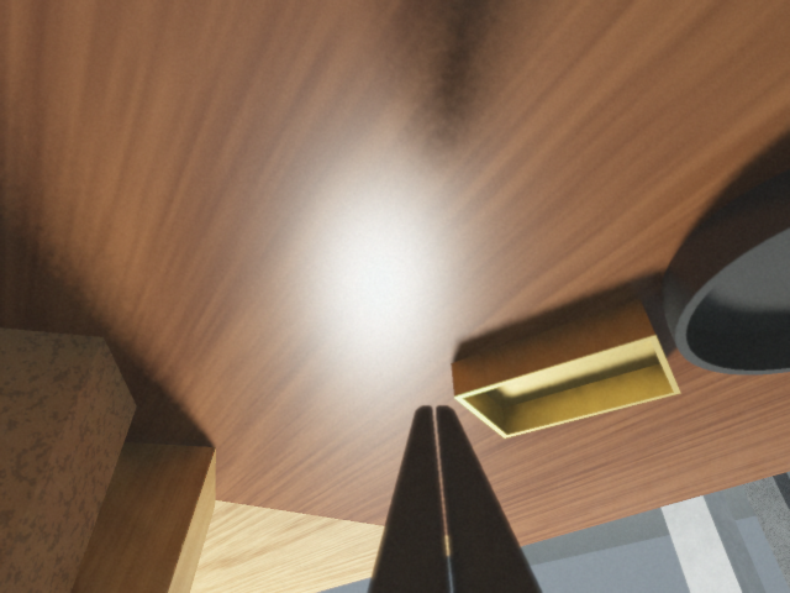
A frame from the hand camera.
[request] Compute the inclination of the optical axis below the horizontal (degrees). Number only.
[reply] 39
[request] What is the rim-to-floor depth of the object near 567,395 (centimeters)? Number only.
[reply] 1.2
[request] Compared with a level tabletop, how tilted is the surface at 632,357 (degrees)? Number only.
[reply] 0
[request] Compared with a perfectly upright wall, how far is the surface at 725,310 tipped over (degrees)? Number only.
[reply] 90
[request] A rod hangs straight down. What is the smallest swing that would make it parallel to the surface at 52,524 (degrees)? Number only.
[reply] 0
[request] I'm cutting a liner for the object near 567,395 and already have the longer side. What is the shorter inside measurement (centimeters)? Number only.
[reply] 4.1
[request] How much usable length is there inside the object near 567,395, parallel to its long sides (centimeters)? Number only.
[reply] 6.4
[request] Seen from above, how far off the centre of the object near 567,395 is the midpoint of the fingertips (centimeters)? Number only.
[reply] 6.9
